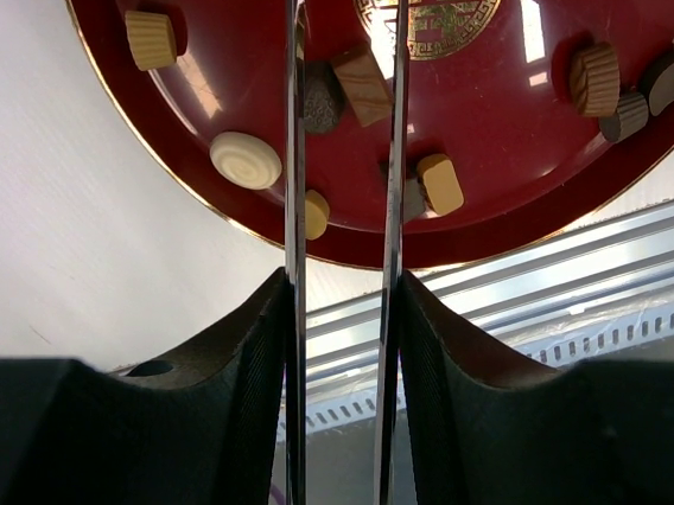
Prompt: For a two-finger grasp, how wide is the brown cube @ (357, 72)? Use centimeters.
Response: 1.9

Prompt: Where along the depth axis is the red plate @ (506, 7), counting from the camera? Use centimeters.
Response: 21.5

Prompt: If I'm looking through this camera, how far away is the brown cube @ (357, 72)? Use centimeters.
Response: 21.5

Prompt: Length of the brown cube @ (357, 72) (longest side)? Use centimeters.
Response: 3.5

